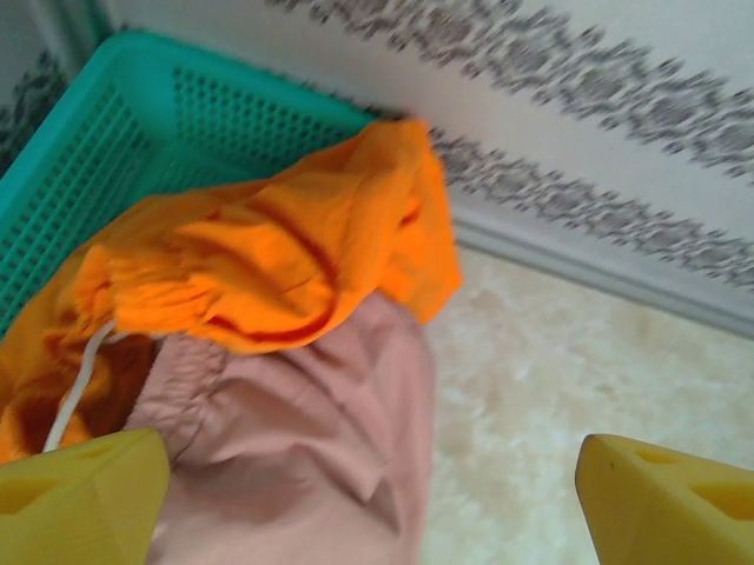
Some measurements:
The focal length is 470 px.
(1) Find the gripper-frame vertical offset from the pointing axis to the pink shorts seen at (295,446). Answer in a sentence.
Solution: The TCP, moving up or down in the end effector's frame to center on the pink shorts seen at (295,446), needs to go 13.0 centimeters down.
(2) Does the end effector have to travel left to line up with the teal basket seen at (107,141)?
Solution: Yep
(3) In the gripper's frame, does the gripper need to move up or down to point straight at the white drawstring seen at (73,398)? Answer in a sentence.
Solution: In gripper coordinates, the vertical direction toward the white drawstring seen at (73,398) is down.
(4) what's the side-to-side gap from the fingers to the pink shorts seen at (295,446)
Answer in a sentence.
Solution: I need to move sideways to line up with the pink shorts seen at (295,446), and the move is 4.5 centimeters left.
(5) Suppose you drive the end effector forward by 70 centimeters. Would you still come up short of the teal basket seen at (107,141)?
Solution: Nope
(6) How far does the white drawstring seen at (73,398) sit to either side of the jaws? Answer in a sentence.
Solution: To be in line with the white drawstring seen at (73,398), the fingertips should slide 15.6 centimeters left.
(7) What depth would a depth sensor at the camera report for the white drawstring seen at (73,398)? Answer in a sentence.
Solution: The z-distance from the camera to the white drawstring seen at (73,398) is 24.0 centimeters.
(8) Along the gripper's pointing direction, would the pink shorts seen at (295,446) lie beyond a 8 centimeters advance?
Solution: Yep
